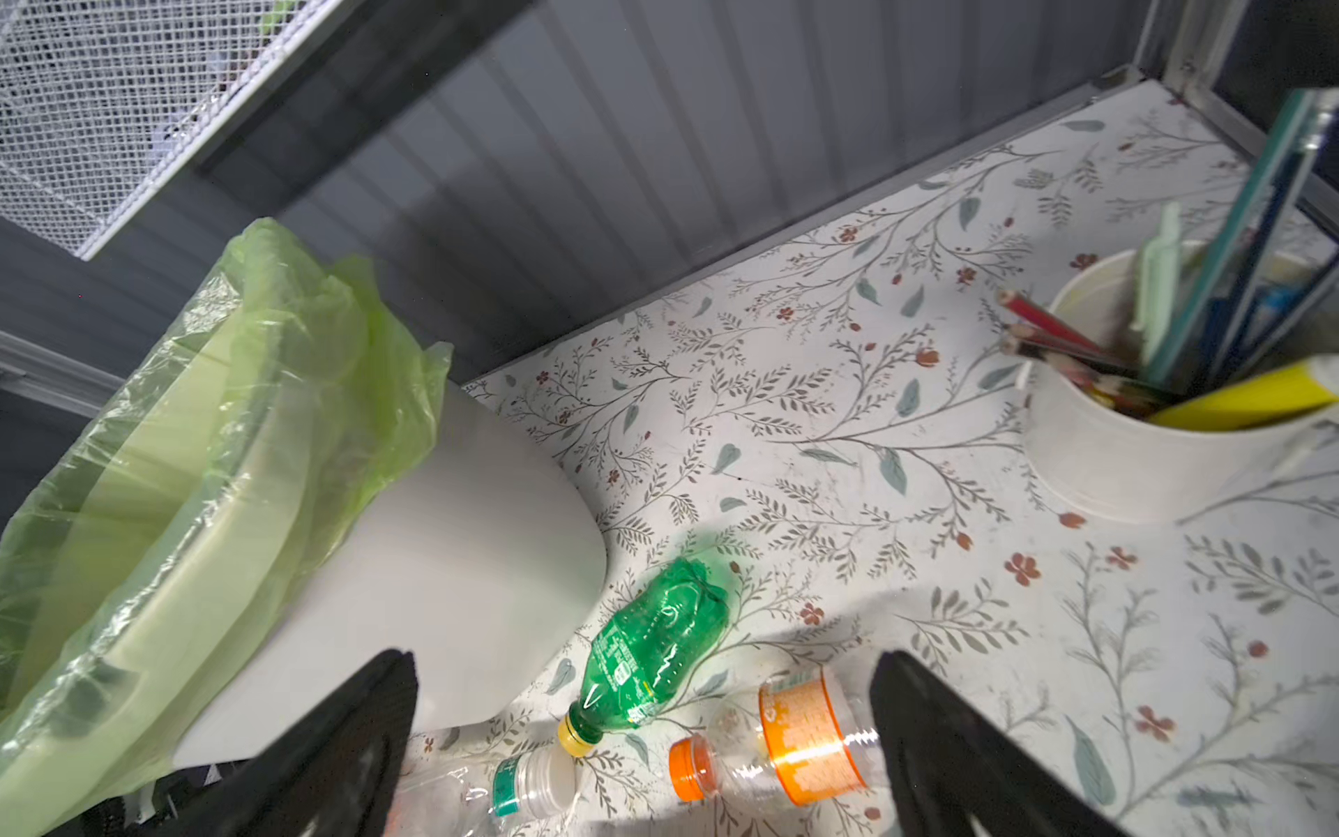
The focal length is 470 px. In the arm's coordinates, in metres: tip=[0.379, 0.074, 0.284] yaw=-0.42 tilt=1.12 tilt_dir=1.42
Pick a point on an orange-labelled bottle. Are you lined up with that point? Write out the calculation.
Orange-labelled bottle: at (804, 731)
Where the gripper would land if lowered vertically: (834, 713)
Error right in the picture ≈ -0.017 m
Error up in the picture ≈ -0.008 m
Picture right, in the arm's axes = (cos(yaw), sin(yaw)) = (cos(-0.42), sin(-0.42)) = (0.913, -0.408)
Picture up, in the arm's axes = (-sin(yaw), cos(yaw)) = (0.408, 0.913)
Move = error right × picture right + error up × picture up = -0.017 × (0.913, -0.408) + (-0.008) × (0.408, 0.913) = (-0.019, 0.000) m
New position = tip + move = (0.379, 0.074) + (-0.019, 0.000) = (0.360, 0.074) m
Length of the move = √((-0.019)² + 0.000²) = 0.019 m
Lined up (within 0.02 m)? 0.019 < 0.02, so yes
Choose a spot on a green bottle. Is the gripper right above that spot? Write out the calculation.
Green bottle: at (653, 637)
Where the gripper would land if lowered vertically: (834, 713)
Error right in the picture ≈ -0.117 m
Error up in the picture ≈ 0.047 m
Picture right, in the arm's axes = (cos(yaw), sin(yaw)) = (cos(-0.42), sin(-0.42)) = (0.913, -0.408)
Picture up, in the arm's axes = (-sin(yaw), cos(yaw)) = (0.408, 0.913)
Move = error right × picture right + error up × picture up = -0.117 × (0.913, -0.408) + 0.047 × (0.408, 0.913) = (-0.088, 0.091) m
New position = tip + move = (0.379, 0.074) + (-0.088, 0.091) = (0.291, 0.165) m
Length of the move = √((-0.088)² + 0.091²) = 0.127 m
Lined up (within 0.02 m)? 0.127 ≥ 0.02, so no
